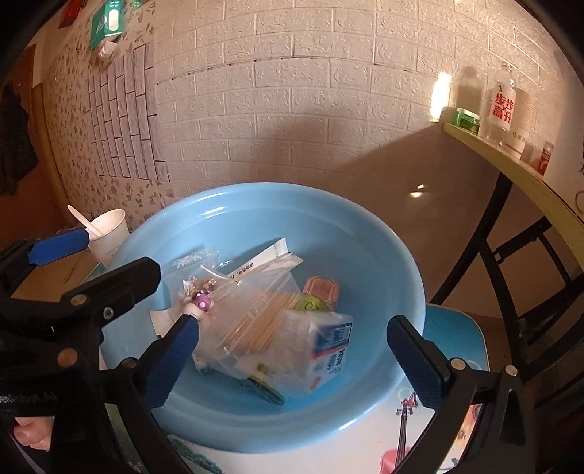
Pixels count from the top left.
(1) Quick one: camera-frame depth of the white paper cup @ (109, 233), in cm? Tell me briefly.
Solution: 20.5 centimetres or so.
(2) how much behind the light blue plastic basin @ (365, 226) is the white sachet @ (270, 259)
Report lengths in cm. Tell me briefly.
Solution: 4.6 centimetres farther.
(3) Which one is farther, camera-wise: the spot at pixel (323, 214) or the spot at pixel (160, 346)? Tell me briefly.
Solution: That would be the spot at pixel (323, 214).
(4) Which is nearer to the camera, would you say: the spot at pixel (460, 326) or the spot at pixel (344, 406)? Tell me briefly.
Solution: Going with the spot at pixel (344, 406).
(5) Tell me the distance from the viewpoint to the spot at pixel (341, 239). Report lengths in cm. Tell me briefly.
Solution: Depth: 23.3 centimetres.
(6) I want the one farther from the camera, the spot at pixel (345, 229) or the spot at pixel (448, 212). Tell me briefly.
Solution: It's the spot at pixel (448, 212).
